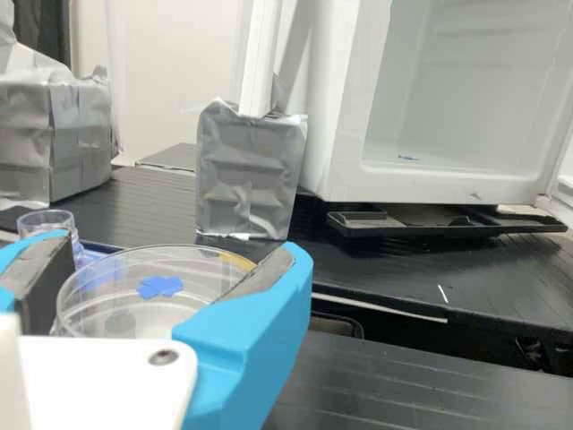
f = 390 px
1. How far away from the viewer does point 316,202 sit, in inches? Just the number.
17.4
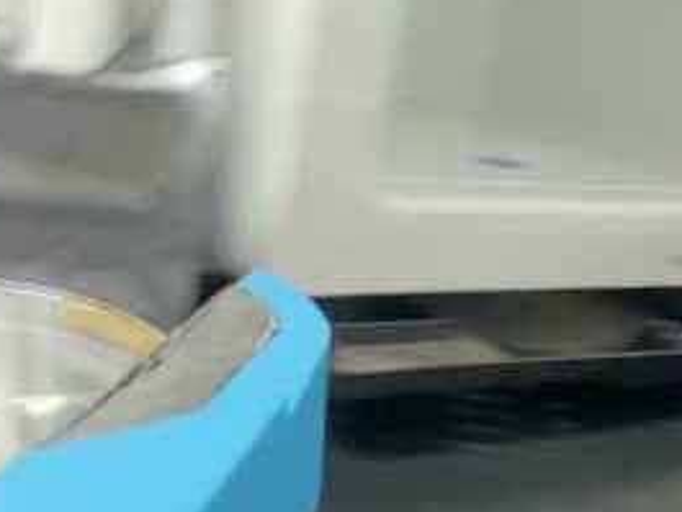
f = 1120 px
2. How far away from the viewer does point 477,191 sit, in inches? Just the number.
17.2
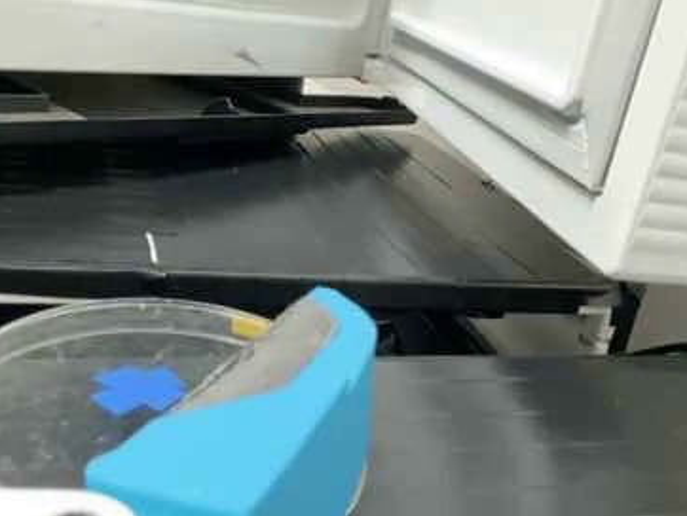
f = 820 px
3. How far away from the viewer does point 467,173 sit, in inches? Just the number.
19.1
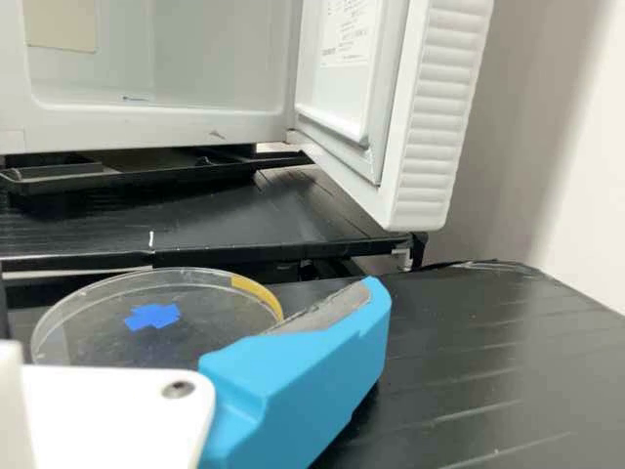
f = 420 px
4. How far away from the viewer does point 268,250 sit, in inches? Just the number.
11.6
